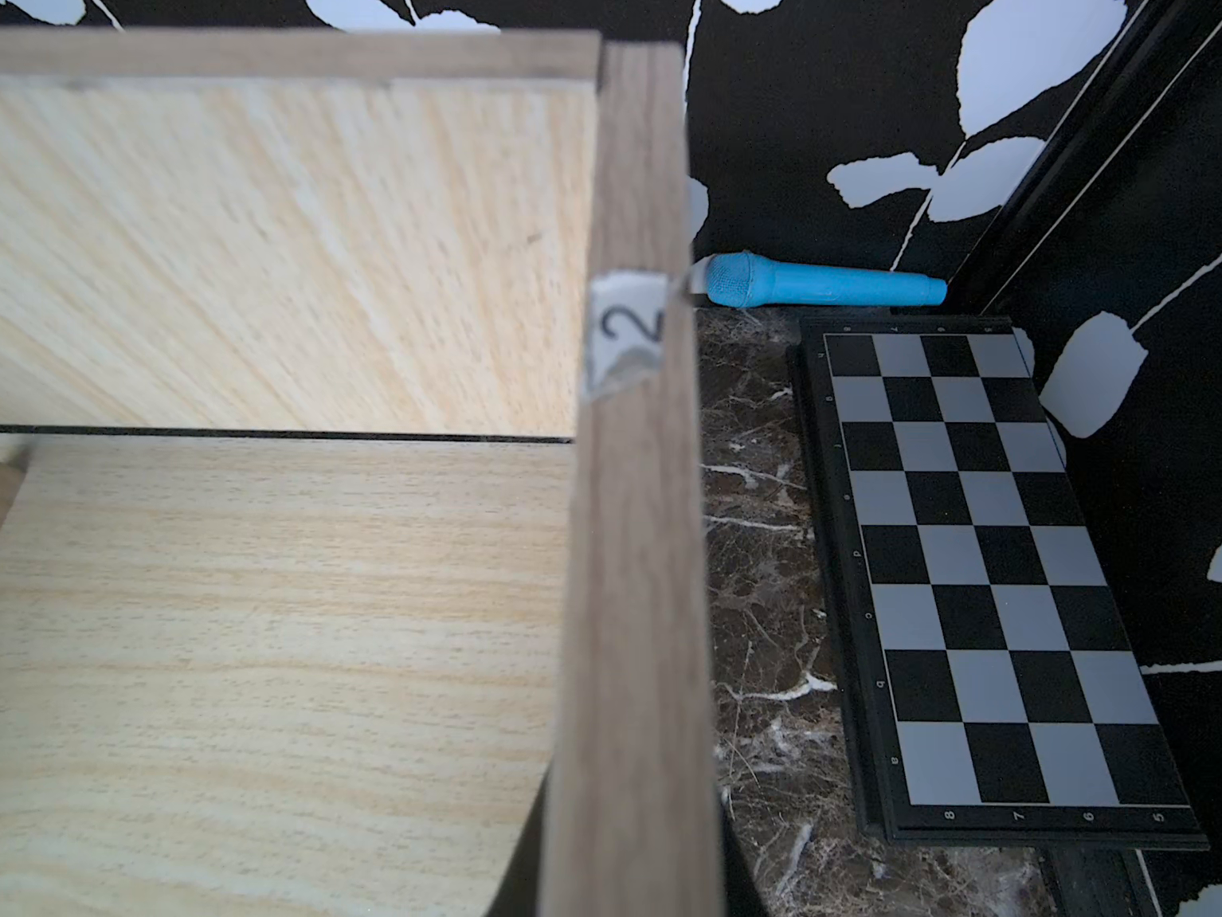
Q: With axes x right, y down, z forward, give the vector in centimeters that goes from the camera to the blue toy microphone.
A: (18.0, -14.6, 49.7)
